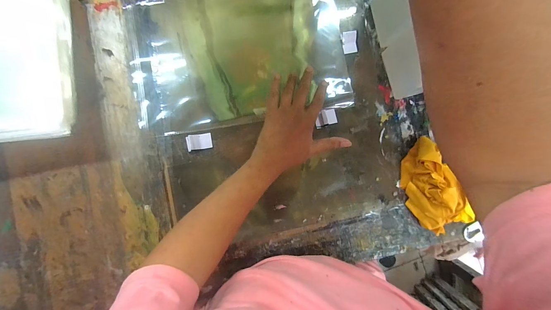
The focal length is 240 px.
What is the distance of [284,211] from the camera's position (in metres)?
0.568

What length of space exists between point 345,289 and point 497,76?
0.248 meters

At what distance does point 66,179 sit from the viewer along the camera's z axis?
0.400 meters

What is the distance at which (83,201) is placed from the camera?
1.307 ft

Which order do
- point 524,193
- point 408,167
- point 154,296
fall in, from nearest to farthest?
point 524,193 → point 154,296 → point 408,167

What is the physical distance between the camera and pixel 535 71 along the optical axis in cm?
13.3

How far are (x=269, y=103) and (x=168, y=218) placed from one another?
10.34 inches

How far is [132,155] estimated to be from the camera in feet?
1.339

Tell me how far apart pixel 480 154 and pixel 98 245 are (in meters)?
0.518

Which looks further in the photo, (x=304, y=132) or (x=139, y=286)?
(x=304, y=132)

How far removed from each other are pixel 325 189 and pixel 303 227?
3.17 inches

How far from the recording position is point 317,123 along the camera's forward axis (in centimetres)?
43.5

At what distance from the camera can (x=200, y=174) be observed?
0.416 m

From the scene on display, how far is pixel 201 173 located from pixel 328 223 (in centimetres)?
24.2

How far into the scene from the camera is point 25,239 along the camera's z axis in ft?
1.275

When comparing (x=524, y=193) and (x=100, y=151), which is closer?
(x=524, y=193)

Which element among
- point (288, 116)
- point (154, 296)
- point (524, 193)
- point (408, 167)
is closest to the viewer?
point (524, 193)

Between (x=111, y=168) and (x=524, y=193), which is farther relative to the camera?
(x=111, y=168)

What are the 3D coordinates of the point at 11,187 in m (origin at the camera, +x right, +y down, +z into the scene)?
(-0.436, 0.053, 0.393)

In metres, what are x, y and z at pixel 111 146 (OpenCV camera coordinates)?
(-0.281, -0.015, 0.406)

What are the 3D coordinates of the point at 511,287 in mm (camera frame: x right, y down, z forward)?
(171, 96, 172)

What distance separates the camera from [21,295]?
38.3cm

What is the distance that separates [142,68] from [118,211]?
252mm
